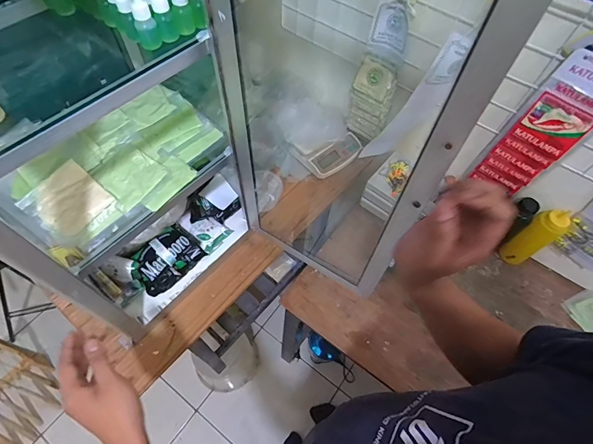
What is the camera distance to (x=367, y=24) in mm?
713

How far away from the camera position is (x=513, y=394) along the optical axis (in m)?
0.271

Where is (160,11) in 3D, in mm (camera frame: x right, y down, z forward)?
(-150, -232, 382)

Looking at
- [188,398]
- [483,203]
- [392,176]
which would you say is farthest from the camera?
[188,398]

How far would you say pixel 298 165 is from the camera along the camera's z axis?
886 mm

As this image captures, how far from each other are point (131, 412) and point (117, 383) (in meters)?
0.038

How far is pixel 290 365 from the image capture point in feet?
4.631

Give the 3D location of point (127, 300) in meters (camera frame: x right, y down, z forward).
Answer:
(-0.317, 0.148, 0.649)

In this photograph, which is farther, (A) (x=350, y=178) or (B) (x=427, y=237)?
(A) (x=350, y=178)

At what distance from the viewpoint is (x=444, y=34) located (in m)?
0.649

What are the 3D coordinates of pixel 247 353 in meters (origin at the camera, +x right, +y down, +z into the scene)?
(-0.191, 0.510, 1.349)

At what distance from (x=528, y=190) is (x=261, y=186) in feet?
1.908

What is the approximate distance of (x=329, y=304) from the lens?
82.4cm

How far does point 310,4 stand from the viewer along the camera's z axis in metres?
0.770

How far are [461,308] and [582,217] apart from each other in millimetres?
528

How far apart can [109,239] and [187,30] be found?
30.8 centimetres

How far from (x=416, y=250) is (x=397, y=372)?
546mm

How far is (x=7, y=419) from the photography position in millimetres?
1195

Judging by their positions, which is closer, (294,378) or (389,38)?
(389,38)

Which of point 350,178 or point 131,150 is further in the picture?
point 350,178

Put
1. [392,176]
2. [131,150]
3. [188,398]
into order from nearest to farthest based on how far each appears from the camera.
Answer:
[131,150], [392,176], [188,398]

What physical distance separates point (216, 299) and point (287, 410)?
0.867 meters

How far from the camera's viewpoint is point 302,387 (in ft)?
4.568
